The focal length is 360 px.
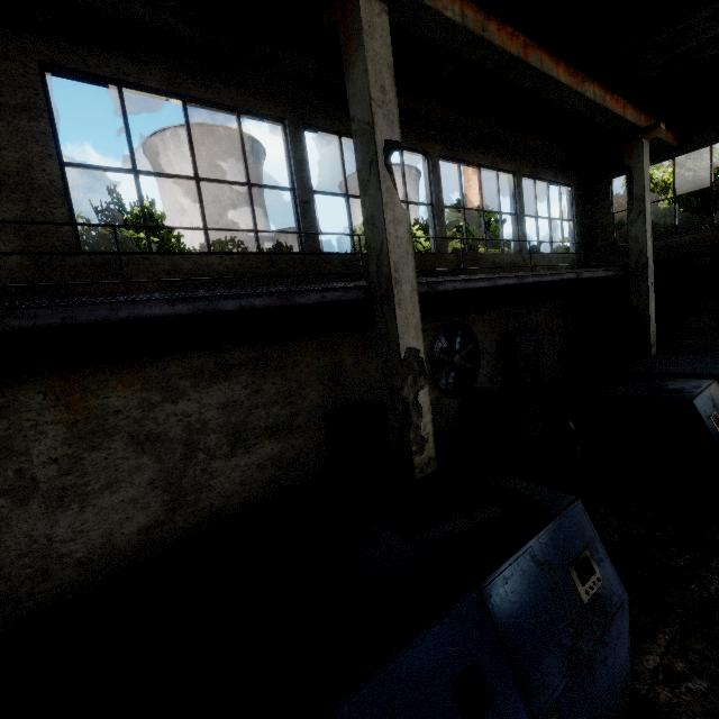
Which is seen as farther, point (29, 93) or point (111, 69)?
point (111, 69)

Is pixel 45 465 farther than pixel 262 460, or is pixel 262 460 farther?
pixel 262 460

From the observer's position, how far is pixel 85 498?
534 centimetres

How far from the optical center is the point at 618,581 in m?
2.94

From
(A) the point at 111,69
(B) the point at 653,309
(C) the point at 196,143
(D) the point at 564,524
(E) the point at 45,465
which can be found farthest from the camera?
(C) the point at 196,143

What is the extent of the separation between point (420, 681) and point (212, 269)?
6258 millimetres

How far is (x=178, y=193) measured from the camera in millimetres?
70625

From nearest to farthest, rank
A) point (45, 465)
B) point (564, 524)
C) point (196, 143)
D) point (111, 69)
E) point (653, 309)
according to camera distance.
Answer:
point (564, 524) < point (45, 465) < point (111, 69) < point (653, 309) < point (196, 143)

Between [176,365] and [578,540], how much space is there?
5907 millimetres

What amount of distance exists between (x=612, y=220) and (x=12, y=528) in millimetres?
18763

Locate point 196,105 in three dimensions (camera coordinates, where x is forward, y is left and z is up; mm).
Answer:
(6246, 2840, 4421)

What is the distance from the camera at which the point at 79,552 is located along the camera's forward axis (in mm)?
5309

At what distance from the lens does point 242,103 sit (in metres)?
6.59

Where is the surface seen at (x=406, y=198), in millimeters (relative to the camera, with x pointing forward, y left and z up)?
(9078, -1177, 4071)

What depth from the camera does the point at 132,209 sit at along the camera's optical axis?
47.0 feet

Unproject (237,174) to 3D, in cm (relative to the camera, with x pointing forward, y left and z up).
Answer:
(7275, 2467, 3740)

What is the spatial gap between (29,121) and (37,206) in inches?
44.5

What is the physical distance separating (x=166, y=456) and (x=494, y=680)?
559cm

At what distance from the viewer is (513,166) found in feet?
38.4

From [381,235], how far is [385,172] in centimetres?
80

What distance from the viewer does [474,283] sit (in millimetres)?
6820

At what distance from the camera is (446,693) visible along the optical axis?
73.0 inches
